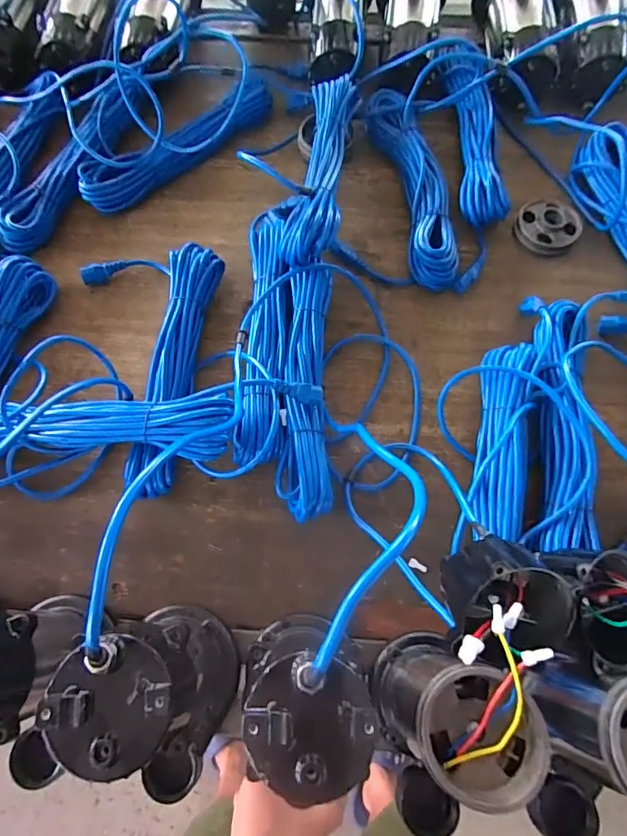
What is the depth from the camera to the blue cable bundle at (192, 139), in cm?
76.0
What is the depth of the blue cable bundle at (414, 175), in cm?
71.6
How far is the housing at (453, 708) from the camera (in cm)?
41.2
